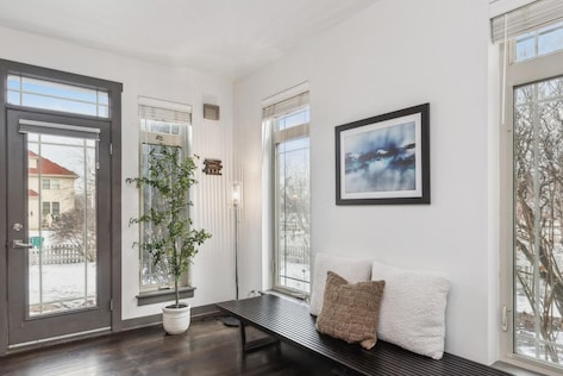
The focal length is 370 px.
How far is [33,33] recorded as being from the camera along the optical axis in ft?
10.4

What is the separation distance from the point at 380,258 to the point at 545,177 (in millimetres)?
1129

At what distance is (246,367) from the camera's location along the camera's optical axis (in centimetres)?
279

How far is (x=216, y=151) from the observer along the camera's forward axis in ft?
14.1

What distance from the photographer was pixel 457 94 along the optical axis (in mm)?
2338

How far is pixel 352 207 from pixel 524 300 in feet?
4.09

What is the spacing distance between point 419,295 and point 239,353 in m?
1.58

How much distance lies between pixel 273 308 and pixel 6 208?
8.07ft

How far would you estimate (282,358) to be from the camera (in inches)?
116

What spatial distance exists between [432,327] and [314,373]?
96 cm

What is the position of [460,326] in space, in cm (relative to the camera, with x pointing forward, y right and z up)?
(227, 107, -84)

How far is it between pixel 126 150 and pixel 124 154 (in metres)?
0.04

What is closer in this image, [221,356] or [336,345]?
[336,345]

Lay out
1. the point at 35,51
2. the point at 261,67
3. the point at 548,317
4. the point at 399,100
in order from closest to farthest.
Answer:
the point at 548,317
the point at 399,100
the point at 35,51
the point at 261,67

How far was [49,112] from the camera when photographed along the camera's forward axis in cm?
325

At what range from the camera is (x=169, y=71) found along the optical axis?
3.99 meters

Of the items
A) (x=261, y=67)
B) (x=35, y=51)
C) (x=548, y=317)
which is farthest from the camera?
(x=261, y=67)

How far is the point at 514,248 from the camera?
220 centimetres

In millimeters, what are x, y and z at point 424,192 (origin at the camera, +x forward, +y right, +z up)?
(2481, 937, -30)

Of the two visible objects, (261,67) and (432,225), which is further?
(261,67)

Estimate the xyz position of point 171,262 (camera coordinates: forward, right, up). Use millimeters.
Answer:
(3674, -1125, -763)

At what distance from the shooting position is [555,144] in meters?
2.08
